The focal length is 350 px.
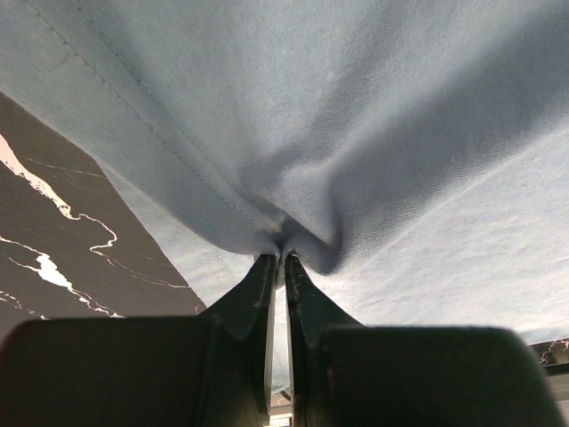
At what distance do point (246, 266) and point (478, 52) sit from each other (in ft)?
0.431

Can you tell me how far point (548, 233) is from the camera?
17.6cm

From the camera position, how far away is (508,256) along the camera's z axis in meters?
0.189

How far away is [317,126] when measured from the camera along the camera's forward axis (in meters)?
0.120

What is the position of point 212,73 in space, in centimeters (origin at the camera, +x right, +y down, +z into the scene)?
(-2.2, -4.3, 10.4)

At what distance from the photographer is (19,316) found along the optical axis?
0.197 m

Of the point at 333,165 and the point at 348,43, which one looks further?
the point at 333,165

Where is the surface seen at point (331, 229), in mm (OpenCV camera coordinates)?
(20, 5, 153)

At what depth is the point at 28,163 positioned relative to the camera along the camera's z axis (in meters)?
0.122

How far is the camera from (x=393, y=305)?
22.1 centimetres

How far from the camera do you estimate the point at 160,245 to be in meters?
0.162

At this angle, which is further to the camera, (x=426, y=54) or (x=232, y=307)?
(x=426, y=54)

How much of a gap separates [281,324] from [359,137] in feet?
0.253

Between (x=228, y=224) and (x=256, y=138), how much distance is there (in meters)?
0.043

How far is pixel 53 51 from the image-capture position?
9.5 cm

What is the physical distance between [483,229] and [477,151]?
59mm

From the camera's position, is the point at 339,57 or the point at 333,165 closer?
the point at 339,57
